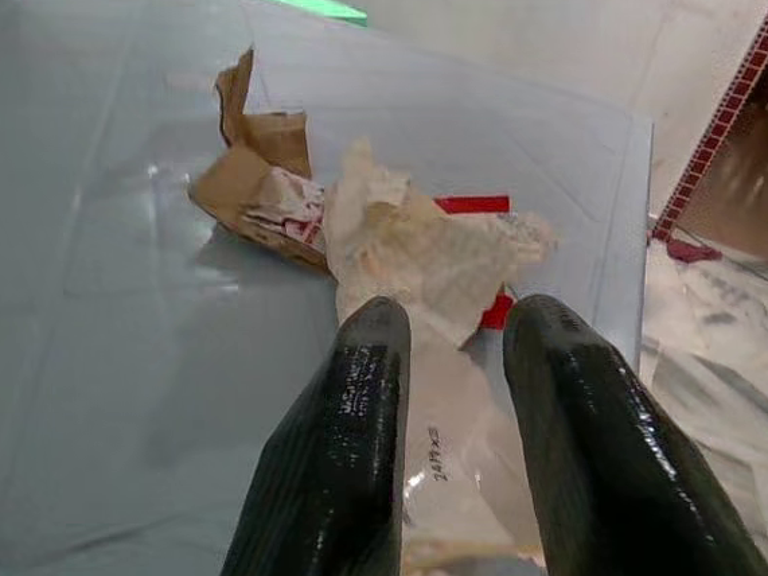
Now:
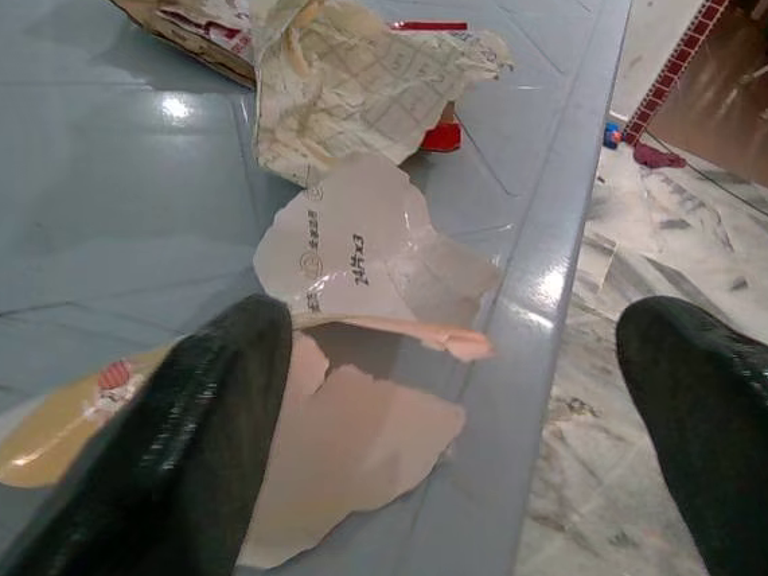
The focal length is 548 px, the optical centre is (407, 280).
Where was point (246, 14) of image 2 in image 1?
[315, 204]
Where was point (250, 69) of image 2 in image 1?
[322, 258]
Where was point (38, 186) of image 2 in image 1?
[152, 398]
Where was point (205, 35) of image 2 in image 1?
[282, 231]
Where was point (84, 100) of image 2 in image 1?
[184, 305]
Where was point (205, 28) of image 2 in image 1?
[282, 225]
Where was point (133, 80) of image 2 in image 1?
[223, 278]
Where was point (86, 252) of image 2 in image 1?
[196, 463]
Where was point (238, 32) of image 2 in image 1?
[309, 223]
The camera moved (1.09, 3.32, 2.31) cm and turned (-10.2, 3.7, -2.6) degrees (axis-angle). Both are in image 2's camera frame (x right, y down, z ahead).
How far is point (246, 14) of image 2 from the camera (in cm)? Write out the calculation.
Match in image 1: (315, 204)
Lens distortion: small
With the camera's turn undone = (315, 204) rotated by (10.2, -3.7, 2.6) degrees = (279, 94)
Parallax in y = 94 - 14 = 80 px
Pixels from centre = 94 - 280 = -186 px
Depth = (focal length * move down - pixels from centre * move ahead) / parallax = (548 * 3.32 - (-186) * 2.31) / 80 = (1819.36 - (-429.66)) / 80 = 2249.02 / 80 = 28.1 cm
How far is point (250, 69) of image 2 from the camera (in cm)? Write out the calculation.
Match in image 1: (322, 258)
Lens distortion: small
With the camera's turn undone = (322, 258) rotated by (10.2, -3.7, 2.6) degrees = (286, 153)
Parallax in y = 153 - 69 = 84 px
Pixels from centre = 153 - 280 = -127 px
Depth = (focal length * move down - pixels from centre * move ahead) / parallax = (548 * 3.32 - (-127) * 2.31) / 84 = (1819.36 - (-293.37)) / 84 = 2112.73 / 84 = 25.2 cm
